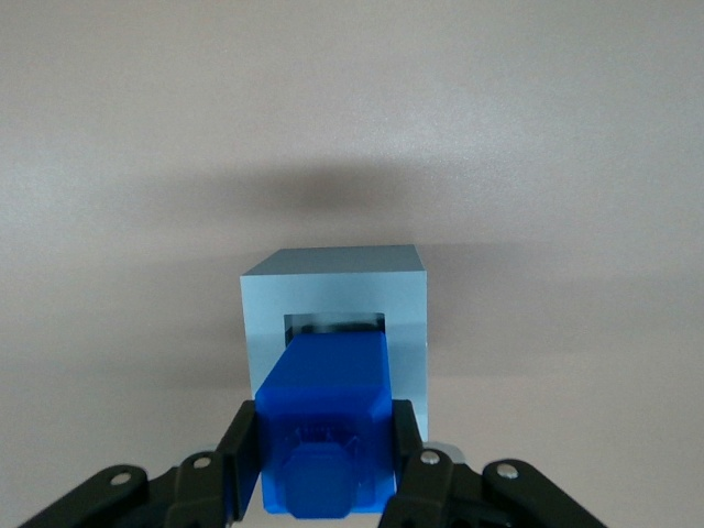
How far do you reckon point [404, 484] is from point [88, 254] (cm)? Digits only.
28.4
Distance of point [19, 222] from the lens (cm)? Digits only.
29.0
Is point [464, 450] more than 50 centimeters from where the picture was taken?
no
